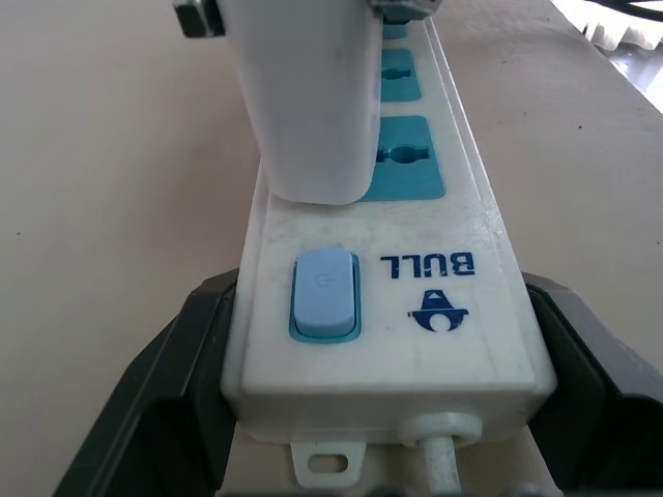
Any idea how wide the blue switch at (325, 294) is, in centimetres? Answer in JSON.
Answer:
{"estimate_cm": 1.1}
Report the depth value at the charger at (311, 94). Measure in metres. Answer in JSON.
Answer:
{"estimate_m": 0.067}
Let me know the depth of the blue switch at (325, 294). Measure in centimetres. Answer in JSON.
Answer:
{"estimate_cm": 7.4}
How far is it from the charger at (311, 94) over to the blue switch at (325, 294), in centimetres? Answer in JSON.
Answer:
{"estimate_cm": 3.5}
